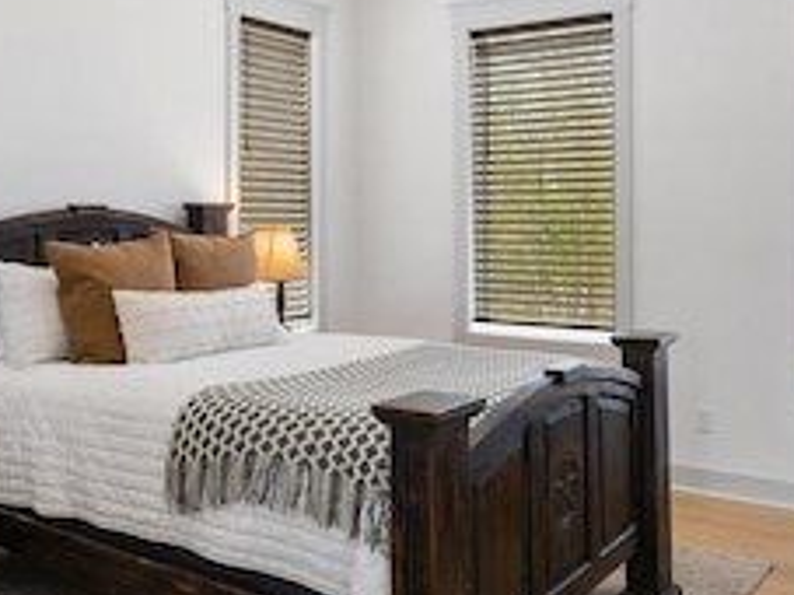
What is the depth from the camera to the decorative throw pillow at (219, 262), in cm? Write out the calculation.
Edges: (172, 261), (256, 261)
True span parallel to the image plane ≈ 35.9 cm
Span in the image = 256 - 172 = 84 px
Focal length ≈ 960 px
Distance from the camera = focal length * true span / span in the image = 960 * 35.9 / 84 = 410.3 cm
